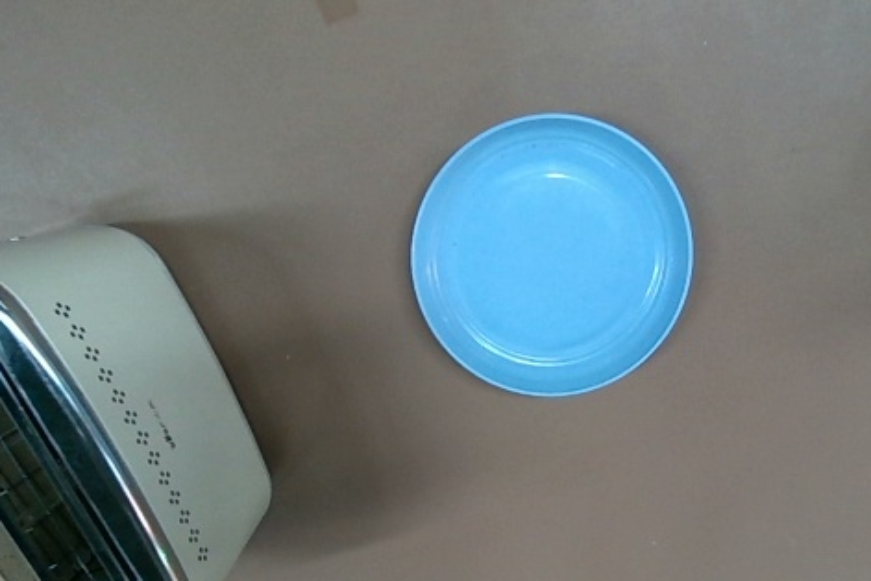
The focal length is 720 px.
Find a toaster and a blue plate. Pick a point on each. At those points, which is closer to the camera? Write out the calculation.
Toaster: pixel (100, 478), depth ≈ 37.3 cm
Blue plate: pixel (552, 250), depth ≈ 51.7 cm
Compare the depths: 37.3 < 51.7
Closer to the camera: toaster
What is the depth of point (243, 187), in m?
0.498
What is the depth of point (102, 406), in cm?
37.7
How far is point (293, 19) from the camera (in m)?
0.466
